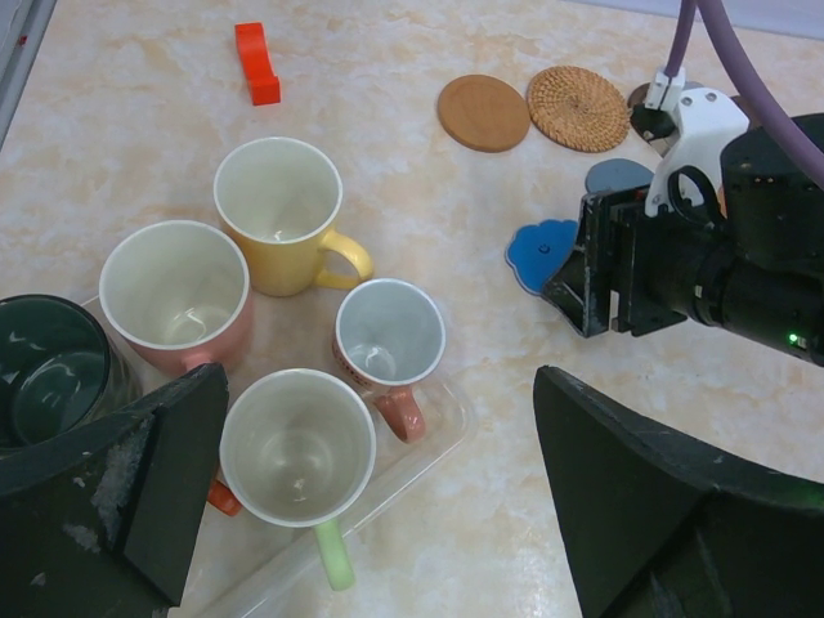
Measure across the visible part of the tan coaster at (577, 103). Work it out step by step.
Physical size ≈ 10.5 cm
Edge pixels: (528, 92), (628, 125)
Size in the image = sqrt((628 - 528)^2 + (125 - 92)^2) = 105 px
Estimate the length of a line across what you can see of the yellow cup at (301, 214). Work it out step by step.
Physical size ≈ 7.2 cm
Edge pixels: (234, 240), (341, 199)
Size in the image = sqrt((341 - 234)^2 + (240 - 199)^2) = 115 px
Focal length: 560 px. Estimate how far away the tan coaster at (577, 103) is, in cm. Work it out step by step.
Depth = focal length * physical size / size in the image = 560 * 10.5 / 105 = 56.0 cm
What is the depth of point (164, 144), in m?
0.472
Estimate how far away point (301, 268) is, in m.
0.382
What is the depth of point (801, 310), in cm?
26.6
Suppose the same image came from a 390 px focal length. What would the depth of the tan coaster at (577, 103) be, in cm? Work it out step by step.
Depth = focal length * physical size / size in the image = 390 * 10.5 / 105 = 39.0 cm
